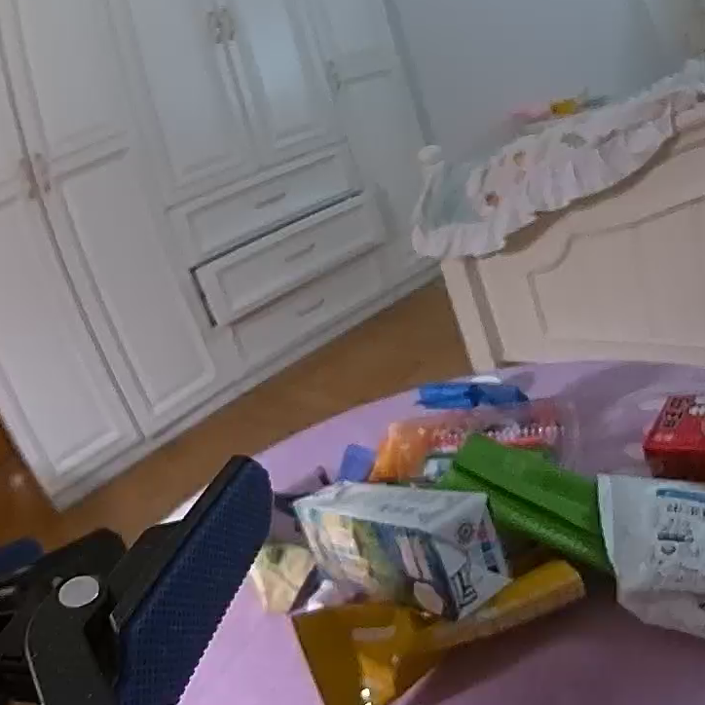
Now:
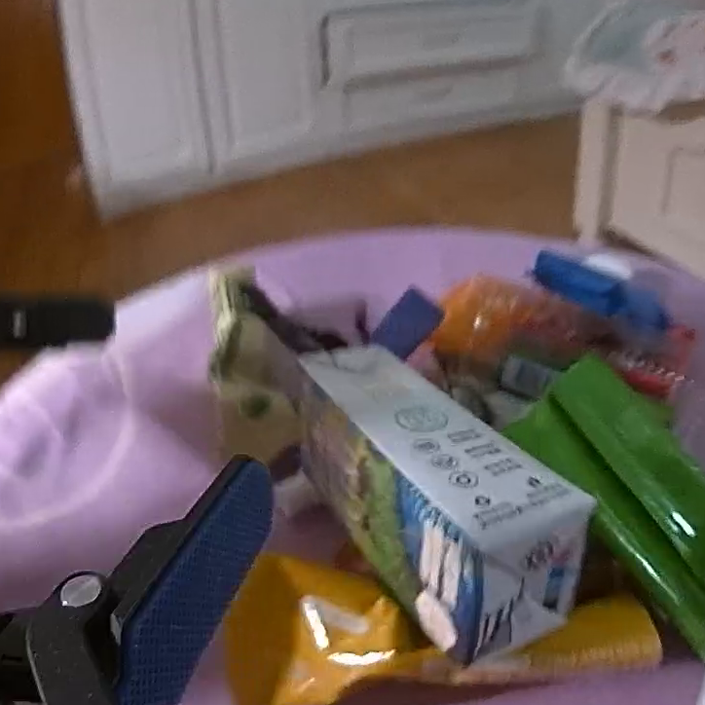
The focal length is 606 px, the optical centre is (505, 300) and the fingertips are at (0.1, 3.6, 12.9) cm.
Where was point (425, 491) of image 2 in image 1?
[390, 522]
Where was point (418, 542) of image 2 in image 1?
[398, 554]
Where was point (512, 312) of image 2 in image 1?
[423, 436]
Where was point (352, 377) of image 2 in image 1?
[330, 497]
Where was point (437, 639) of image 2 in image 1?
[433, 610]
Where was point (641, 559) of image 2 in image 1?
[551, 535]
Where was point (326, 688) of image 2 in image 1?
[384, 687]
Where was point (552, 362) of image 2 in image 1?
[456, 453]
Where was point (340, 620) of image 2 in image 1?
[377, 635]
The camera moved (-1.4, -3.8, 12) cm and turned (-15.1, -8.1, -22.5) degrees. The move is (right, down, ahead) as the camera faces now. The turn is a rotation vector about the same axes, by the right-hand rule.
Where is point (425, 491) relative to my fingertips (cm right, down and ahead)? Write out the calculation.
Same point in image 1: (390, 522)
Lens distortion: significant, but it mostly cancels in the depth
With the camera's turn undone = (390, 522) rotated by (15.1, 8.1, 22.5) degrees = (438, 314)
Shift in y = 314 - 491 = -177 px
Pixels from centre = 314 - 300 = 14 px
Depth = (focal length * move down - pixels from centre * move ahead) / shift = (606 * (-3.8) - 14 * 12) / (-177) = (-2302.8 - 168) / (-177) = -2470.8 / (-177) = 14.0 cm
Right of the camera: about -1.9 cm
Down from the camera: about 4.6 cm
From the fingertips = (right, down, depth) - fingertips = (-1.9, 4.6, 14.0) - (0.1, 3.6, 12.9) = (-2.0, 1.0, 1.1) cm
Between the fingers? maybe
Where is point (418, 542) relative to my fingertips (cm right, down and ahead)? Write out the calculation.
Same point in image 1: (398, 554)
Lens distortion: significant, but it mostly cancels in the depth
With the camera's turn undone = (398, 554) rotated by (15.1, 8.1, 22.5) degrees = (435, 343)
Shift in y = 343 - 542 = -199 px
Pixels from centre = 343 - 300 = 43 px
Depth = (focal length * move down - pixels from centre * move ahead) / shift = (606 * (-3.8) - 43 * 12) / (-199) = (-2302.8 - 516) / (-199) = -2818.8 / (-199) = 14.2 cm
Right of the camera: about -2.2 cm
Down from the camera: about 6.1 cm
From the fingertips = (right, down, depth) - fingertips = (-2.2, 6.1, 14.2) - (0.1, 3.6, 12.9) = (-2.3, 2.5, 1.3) cm
Between the fingers? no
